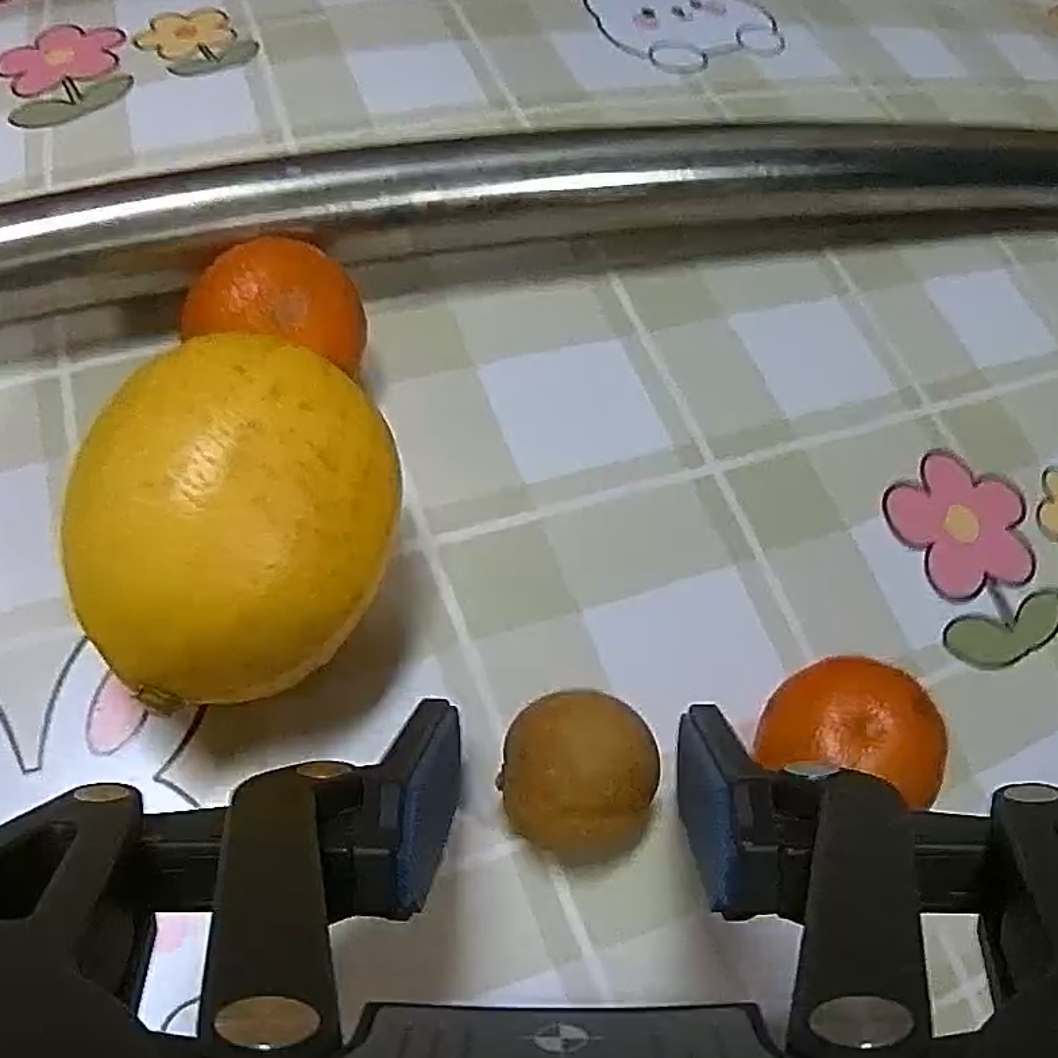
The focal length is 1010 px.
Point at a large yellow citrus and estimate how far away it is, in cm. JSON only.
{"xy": [232, 497], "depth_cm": 14.2}
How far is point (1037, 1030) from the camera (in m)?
0.054
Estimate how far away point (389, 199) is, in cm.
21.2
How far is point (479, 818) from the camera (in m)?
0.172
